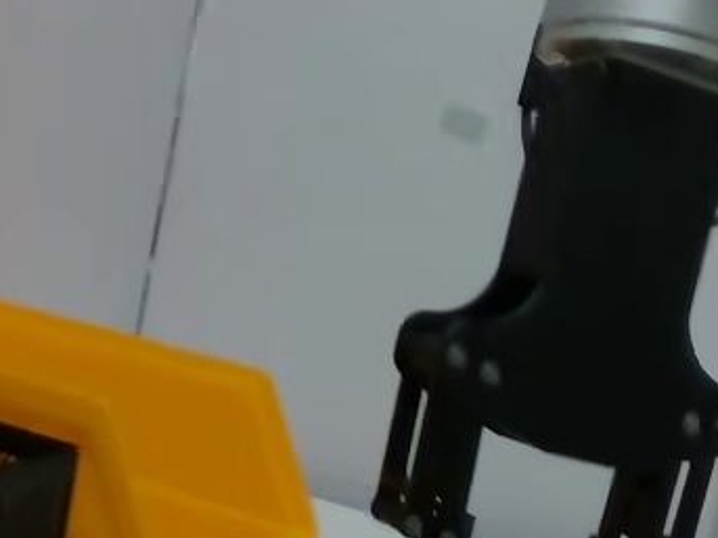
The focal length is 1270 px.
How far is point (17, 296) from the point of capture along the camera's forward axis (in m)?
0.744

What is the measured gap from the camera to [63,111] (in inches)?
29.53

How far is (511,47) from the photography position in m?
0.842

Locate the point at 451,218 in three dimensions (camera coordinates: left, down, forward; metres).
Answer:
(-0.061, -0.033, 0.852)

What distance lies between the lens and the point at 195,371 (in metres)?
0.536

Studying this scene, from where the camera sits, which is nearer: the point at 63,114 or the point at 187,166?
the point at 63,114

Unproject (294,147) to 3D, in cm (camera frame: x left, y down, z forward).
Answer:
(4.4, -8.3, 87.1)

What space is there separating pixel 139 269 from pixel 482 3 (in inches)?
11.55

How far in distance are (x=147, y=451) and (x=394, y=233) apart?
1.154 ft

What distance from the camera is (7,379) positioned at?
412mm

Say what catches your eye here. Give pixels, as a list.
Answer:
- trash can [132, 453]

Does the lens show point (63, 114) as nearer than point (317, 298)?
Yes

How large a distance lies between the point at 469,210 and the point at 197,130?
197mm

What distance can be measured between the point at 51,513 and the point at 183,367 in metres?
0.171

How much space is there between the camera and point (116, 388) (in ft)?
1.792

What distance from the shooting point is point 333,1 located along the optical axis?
0.863 metres

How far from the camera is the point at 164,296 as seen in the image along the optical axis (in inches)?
35.05

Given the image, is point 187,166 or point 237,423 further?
point 187,166
